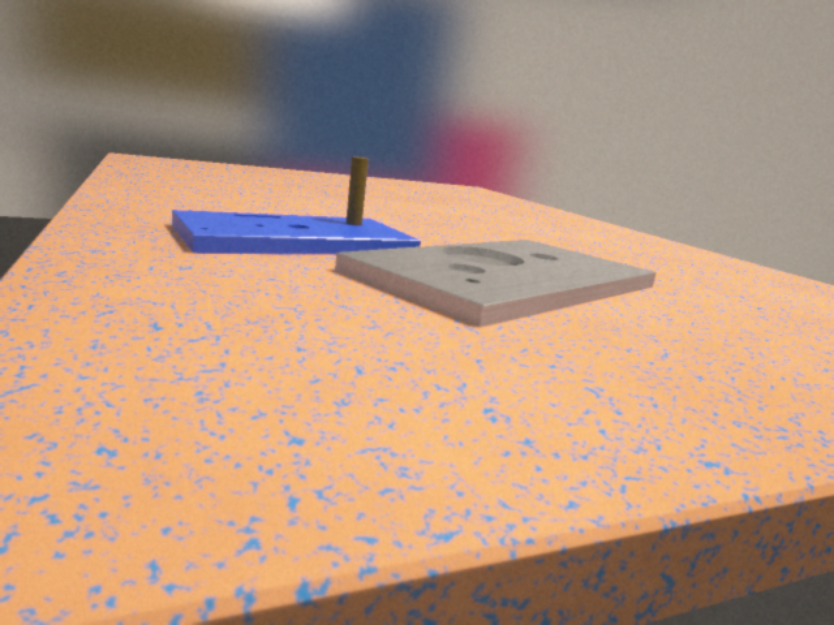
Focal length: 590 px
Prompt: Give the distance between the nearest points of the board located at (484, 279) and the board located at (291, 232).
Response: 15mm.

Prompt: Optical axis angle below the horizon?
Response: 17 degrees.

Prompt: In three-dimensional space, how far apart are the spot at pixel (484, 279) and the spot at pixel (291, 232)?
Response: 117mm.

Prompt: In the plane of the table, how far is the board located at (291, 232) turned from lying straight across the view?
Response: 29 degrees.

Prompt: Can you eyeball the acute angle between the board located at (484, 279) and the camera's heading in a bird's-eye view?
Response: 42 degrees.

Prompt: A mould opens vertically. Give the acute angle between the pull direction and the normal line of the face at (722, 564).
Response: 90 degrees.

